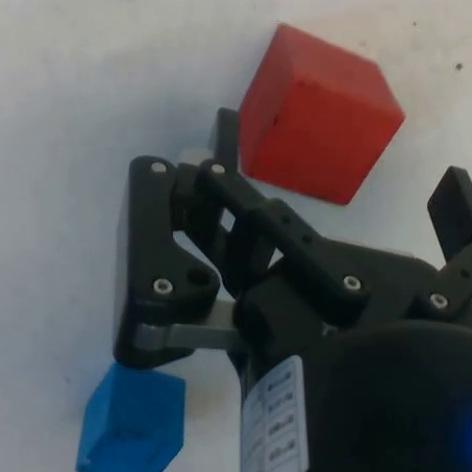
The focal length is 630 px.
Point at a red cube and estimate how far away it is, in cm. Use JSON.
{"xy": [318, 115], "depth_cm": 24.2}
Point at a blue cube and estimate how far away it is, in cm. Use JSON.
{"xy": [132, 421], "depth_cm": 37.3}
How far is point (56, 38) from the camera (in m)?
0.267
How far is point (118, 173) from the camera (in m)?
0.311
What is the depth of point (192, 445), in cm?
46.5
